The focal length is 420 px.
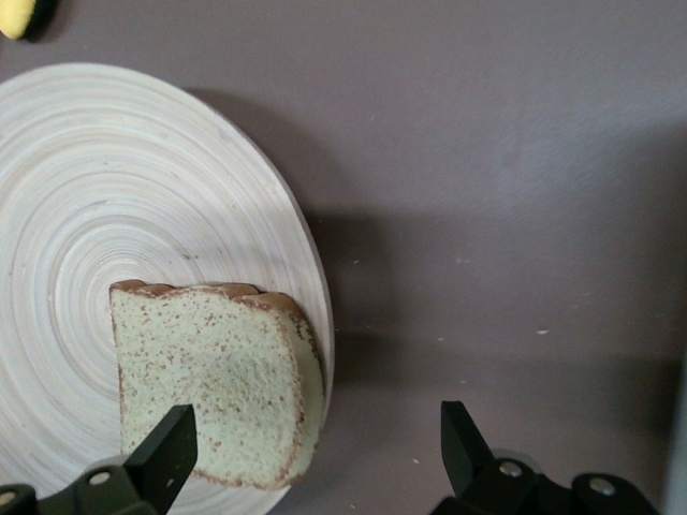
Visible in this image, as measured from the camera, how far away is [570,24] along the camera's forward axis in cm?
20.4

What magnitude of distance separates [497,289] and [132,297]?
0.217 meters

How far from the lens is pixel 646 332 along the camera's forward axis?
21.4 cm

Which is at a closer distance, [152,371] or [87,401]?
[152,371]

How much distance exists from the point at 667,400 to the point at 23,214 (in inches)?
16.00

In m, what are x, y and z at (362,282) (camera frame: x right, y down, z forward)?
(0.010, 0.014, 0.250)

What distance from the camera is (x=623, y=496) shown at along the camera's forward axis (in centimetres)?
9.2

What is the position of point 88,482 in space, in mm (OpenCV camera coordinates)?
(-64, 55, 102)

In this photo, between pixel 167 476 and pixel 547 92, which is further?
pixel 547 92

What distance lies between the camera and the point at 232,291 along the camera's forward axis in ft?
0.756

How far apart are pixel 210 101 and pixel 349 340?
0.567 ft

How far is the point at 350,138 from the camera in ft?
0.786

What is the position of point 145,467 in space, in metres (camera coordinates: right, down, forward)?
(-0.055, 0.057, 0.114)

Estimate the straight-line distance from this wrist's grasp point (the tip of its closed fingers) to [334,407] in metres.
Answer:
0.108

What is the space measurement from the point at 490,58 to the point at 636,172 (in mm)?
93

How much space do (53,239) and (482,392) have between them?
29.7 cm

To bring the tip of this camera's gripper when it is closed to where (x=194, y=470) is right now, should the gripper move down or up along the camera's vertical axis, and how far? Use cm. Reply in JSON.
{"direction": "down", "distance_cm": 6.6}

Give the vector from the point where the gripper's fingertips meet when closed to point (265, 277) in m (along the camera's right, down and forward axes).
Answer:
(-0.034, -0.049, 0.070)

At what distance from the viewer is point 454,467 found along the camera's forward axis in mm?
130

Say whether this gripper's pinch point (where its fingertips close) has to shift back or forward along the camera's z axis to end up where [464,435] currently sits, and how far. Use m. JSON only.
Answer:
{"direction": "back", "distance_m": 0.040}

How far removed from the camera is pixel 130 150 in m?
0.245

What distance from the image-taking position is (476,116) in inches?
8.70

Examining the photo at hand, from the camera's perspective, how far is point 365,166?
0.786ft

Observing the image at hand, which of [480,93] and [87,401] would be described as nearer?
[480,93]

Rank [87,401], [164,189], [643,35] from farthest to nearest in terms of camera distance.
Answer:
[87,401], [164,189], [643,35]

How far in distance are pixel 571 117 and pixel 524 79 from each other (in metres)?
0.031

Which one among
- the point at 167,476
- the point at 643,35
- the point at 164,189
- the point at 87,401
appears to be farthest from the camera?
the point at 87,401
